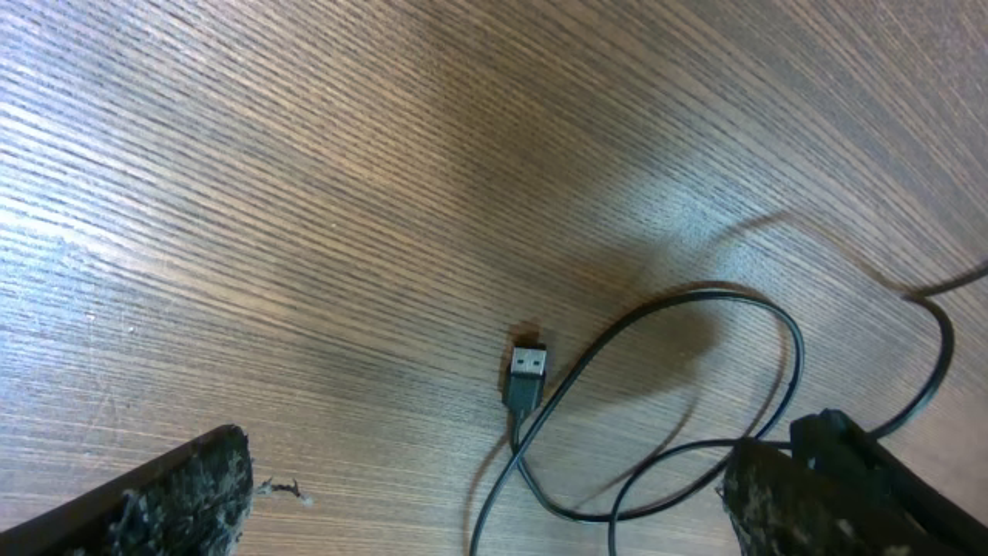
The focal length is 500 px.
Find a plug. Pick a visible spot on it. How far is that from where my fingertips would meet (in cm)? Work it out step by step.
Where the fingertips would meet: at (489, 456), depth ≈ 9.5 cm
Plug: at (527, 369), depth ≈ 19.4 cm
Forward = object depth - fingertip depth = 19.4 - 9.5 = 9.9 cm
Right of the fingertips ≈ 1.3 cm
Down from the fingertips ≈ 0.1 cm
Straight-line distance = √(forward² + right² + down²) = √(9.9² + 1.3² + 0.1²) = 10.0 cm
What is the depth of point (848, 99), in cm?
16.9
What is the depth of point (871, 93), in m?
0.170
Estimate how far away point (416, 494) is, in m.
0.219
